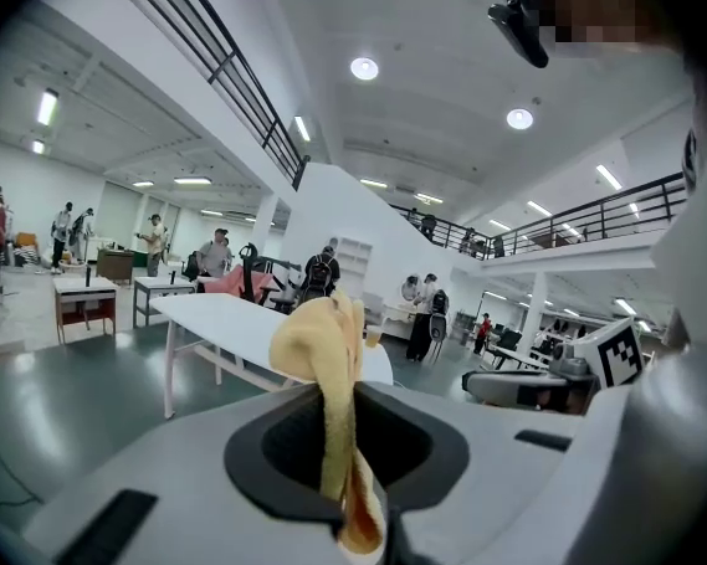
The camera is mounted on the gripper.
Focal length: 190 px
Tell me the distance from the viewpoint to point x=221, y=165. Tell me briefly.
2.66 meters from the camera.

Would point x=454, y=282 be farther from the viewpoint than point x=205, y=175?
Yes

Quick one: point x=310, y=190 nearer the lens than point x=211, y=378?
No

